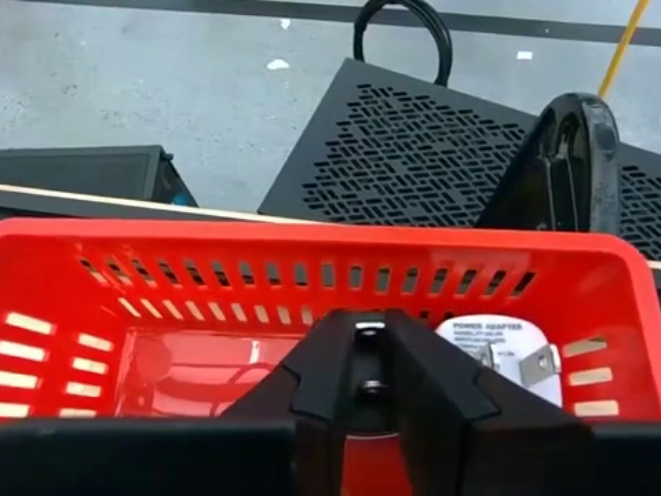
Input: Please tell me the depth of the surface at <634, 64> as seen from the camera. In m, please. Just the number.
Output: 1.303
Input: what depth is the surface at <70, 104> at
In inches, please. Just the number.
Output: 50.6
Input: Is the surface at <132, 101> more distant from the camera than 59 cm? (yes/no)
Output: Yes
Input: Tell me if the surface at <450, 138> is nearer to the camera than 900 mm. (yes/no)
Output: Yes
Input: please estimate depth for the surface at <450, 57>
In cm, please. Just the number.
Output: 109.8
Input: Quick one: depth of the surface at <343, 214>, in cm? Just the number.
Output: 46.7
